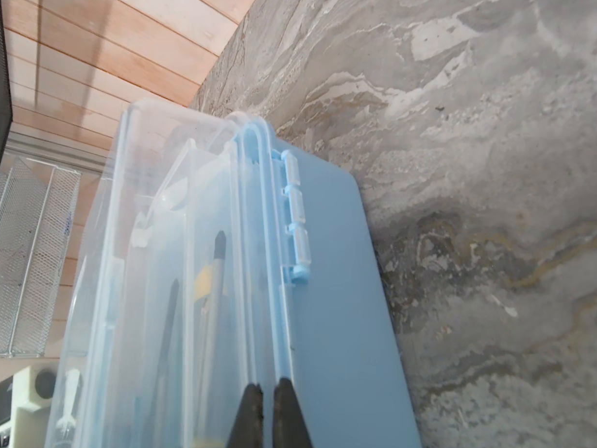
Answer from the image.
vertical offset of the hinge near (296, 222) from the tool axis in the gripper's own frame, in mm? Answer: Move 30 mm up.
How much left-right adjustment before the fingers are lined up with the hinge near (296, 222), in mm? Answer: About 15 mm right, I think.
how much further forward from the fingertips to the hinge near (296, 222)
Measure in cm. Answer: It's 4.8 cm.
